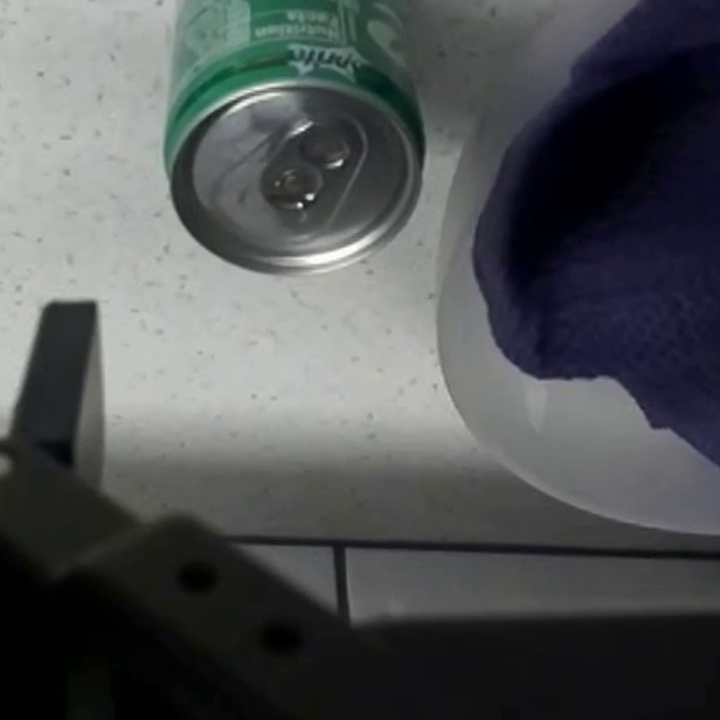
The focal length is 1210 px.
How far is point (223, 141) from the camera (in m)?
0.248
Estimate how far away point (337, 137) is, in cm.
24.9
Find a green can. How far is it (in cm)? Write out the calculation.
Pixel: (294, 123)
Opposite edges: (172, 67), (407, 67)
Apparent size = 407 - 172 = 235 px
True size ≈ 5.0 cm
Distance from the camera = focal length · true size / apparent size = 1210 · 5.0 / 235 = 25.7 cm
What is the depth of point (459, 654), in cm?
9.2
